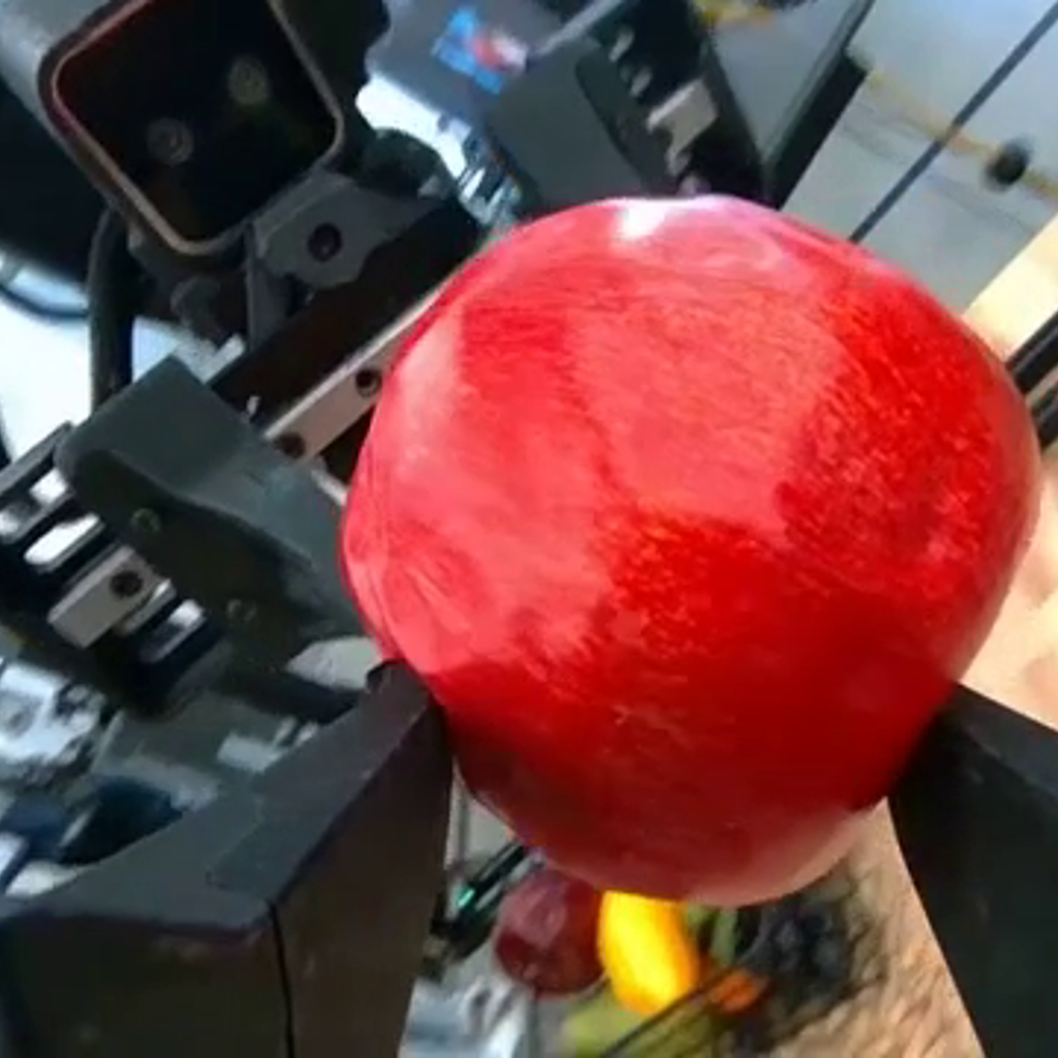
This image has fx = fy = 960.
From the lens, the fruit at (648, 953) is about 54 centimeters away.
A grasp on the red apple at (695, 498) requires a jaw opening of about 6 centimeters.
